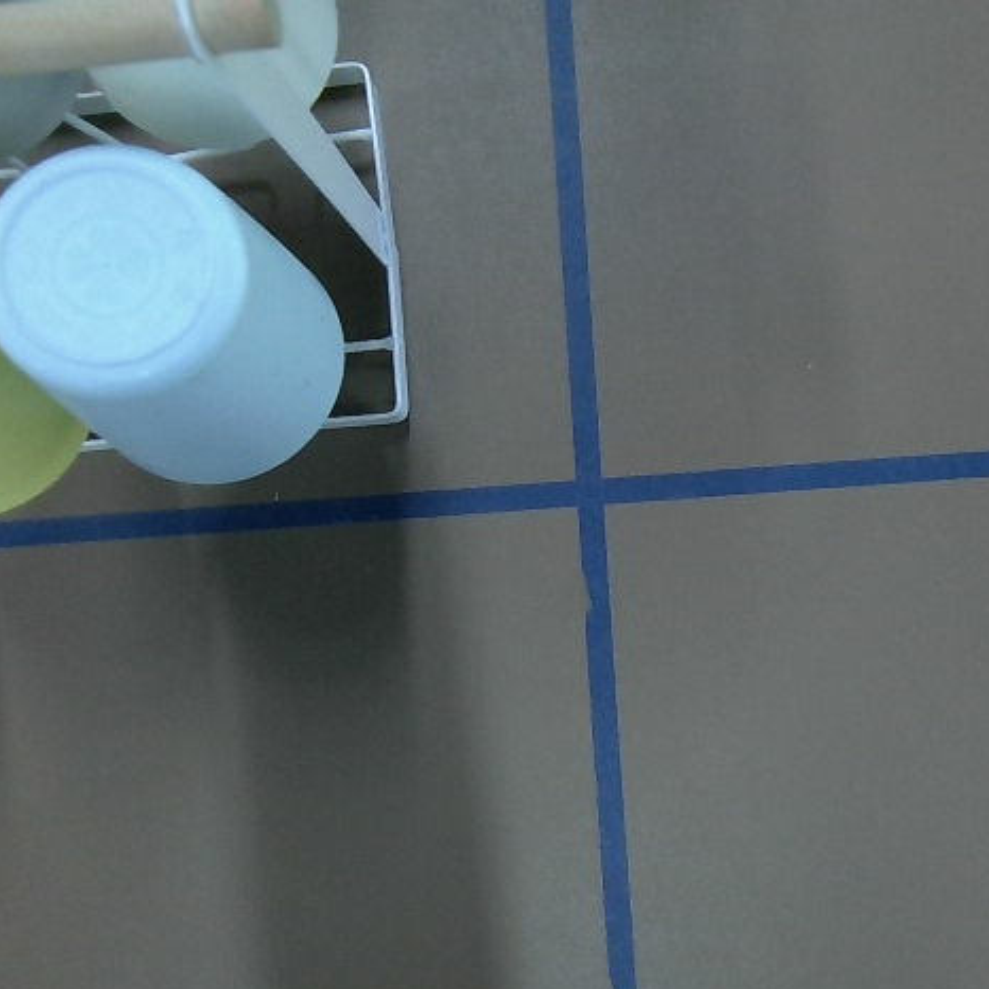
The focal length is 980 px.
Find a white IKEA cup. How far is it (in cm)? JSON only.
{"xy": [128, 285], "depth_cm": 21.0}
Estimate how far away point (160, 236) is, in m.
0.211
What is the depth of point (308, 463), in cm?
36.6
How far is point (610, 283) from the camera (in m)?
0.370
